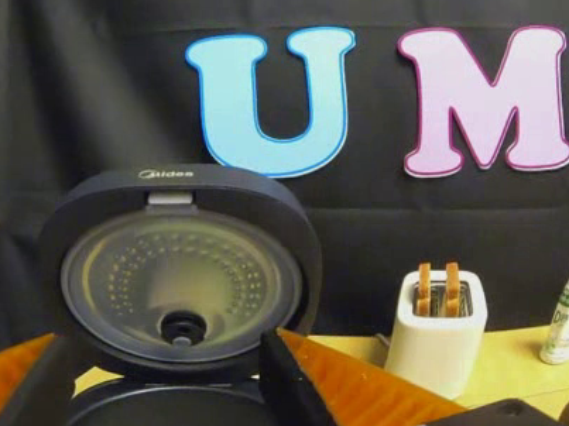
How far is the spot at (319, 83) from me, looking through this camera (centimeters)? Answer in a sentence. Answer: The camera is separated from the spot at (319, 83) by 85.0 cm.
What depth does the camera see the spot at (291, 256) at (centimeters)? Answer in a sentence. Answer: Measured from the camera, the spot at (291, 256) is 36.9 cm away.
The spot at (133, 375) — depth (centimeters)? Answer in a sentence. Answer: The scene depth at the spot at (133, 375) is 43.2 cm.
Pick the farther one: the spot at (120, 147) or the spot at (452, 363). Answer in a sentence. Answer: Out of the spot at (120, 147) and the spot at (452, 363), the one further from the camera is the spot at (120, 147).
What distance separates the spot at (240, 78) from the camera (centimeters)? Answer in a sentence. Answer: The spot at (240, 78) appears at a camera distance of 85.8 cm.
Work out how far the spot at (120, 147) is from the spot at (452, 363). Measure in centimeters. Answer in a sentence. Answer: The distance from the spot at (120, 147) to the spot at (452, 363) is 77.9 cm.
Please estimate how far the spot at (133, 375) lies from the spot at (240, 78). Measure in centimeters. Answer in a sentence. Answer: The real-world distance between the spot at (133, 375) and the spot at (240, 78) is approximately 66.3 cm.
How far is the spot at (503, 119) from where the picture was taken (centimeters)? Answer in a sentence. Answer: Measured from the camera, the spot at (503, 119) is 80.9 cm away.
